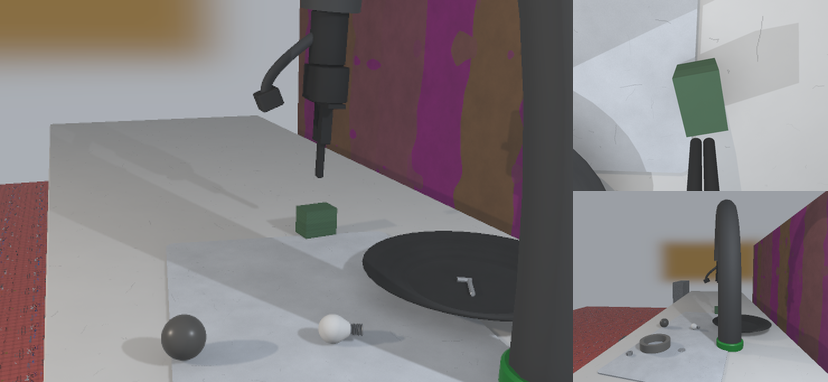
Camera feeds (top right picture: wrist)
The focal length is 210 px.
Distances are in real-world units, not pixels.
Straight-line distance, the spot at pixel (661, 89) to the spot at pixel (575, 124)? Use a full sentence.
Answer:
The vector from the spot at pixel (661, 89) to the spot at pixel (575, 124) has a length of 3.6 in.
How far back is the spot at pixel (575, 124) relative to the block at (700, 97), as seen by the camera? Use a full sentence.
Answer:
Behind the block at (700, 97), at a greater camera distance, sits the spot at pixel (575, 124), by 2.0 in.
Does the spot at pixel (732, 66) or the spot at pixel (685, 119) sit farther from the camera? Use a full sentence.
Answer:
Between the spot at pixel (732, 66) and the spot at pixel (685, 119), the greater distance from the camera belongs to the spot at pixel (732, 66).
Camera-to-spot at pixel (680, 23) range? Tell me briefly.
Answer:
The depth of the spot at pixel (680, 23) is 6.7 in.
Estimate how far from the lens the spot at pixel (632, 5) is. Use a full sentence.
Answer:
The estimated depth of the spot at pixel (632, 5) from the camera is 6.5 in.
